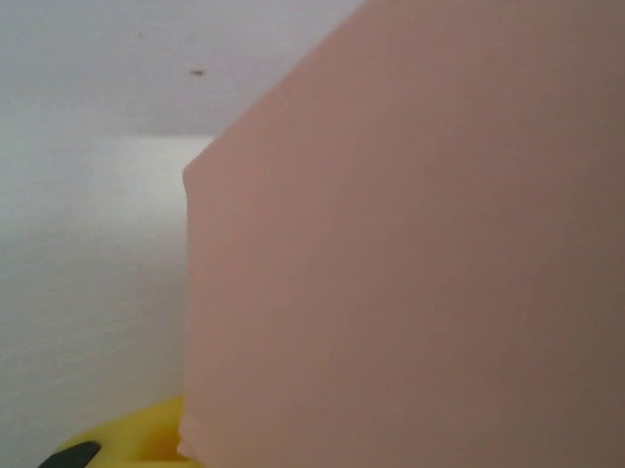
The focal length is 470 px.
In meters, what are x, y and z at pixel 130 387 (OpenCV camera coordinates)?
(-0.034, 0.029, 0.088)

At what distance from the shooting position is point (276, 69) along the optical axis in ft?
0.401

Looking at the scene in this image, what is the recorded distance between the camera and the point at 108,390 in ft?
0.283

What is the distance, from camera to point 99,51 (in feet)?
0.325

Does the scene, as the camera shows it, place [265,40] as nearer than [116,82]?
No

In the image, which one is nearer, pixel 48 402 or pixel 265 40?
pixel 48 402

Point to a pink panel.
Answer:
(453, 240)

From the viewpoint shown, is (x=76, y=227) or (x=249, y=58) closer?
(x=76, y=227)

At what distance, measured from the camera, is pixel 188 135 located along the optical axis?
10.5cm

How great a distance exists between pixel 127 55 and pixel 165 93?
0.011m

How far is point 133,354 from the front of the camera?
90 mm

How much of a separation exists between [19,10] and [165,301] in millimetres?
66

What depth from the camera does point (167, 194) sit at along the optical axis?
3.93 inches

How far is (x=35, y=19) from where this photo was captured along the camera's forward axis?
0.308 feet

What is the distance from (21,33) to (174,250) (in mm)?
54

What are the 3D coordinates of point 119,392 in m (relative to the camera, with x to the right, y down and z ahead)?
(-0.036, 0.029, 0.087)

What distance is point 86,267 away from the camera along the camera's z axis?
0.089 metres

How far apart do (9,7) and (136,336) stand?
7.1 cm
